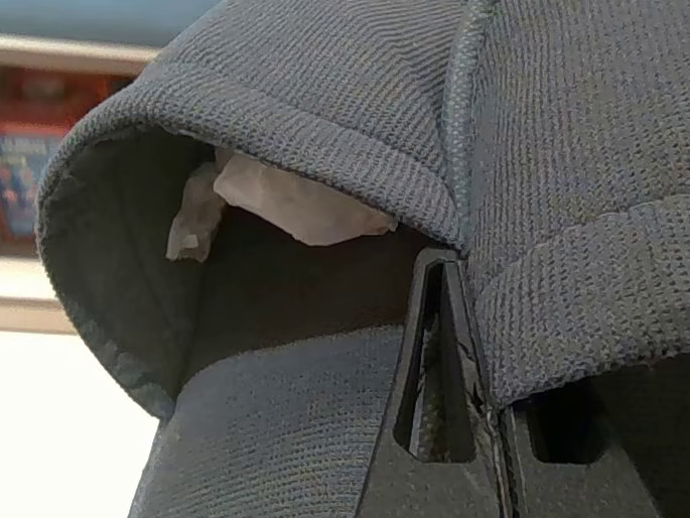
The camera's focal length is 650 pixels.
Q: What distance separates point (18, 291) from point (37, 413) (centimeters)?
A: 16.8cm
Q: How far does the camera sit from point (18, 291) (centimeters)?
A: 91.9cm
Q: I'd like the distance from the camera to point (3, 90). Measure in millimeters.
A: 925mm
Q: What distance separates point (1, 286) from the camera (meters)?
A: 0.926m
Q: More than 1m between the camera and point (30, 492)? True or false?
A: false
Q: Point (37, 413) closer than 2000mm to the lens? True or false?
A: true
